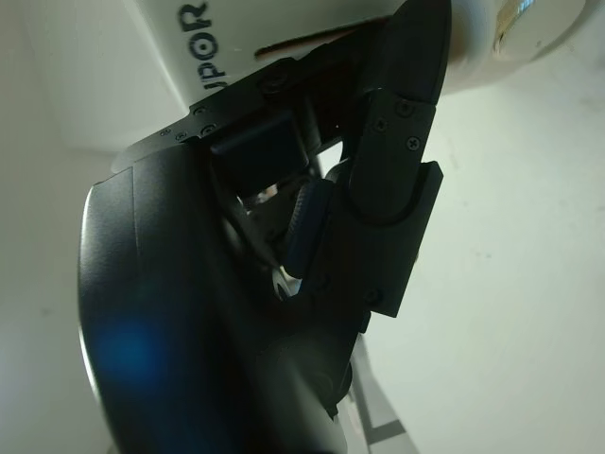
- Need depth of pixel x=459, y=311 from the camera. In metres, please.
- ~0.178 m.
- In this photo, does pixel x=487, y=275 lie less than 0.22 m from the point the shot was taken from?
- Yep.
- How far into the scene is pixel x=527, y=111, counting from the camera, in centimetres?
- ~10.8 cm.
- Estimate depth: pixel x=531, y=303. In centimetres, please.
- ~13.0 cm.
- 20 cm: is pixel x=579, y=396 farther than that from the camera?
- Nope.
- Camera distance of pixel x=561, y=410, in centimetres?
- ~12.7 cm.
